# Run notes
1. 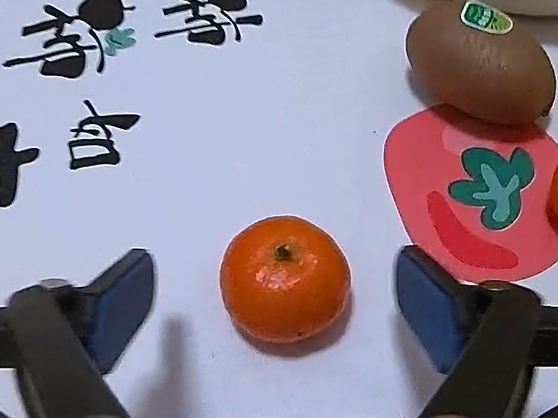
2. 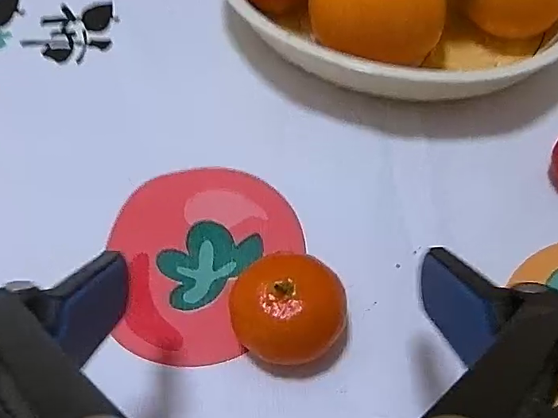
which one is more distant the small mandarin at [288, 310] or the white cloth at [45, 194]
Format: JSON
{"result": "white cloth"}
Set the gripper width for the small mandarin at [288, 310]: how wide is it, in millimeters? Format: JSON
{"result_mm": 37}
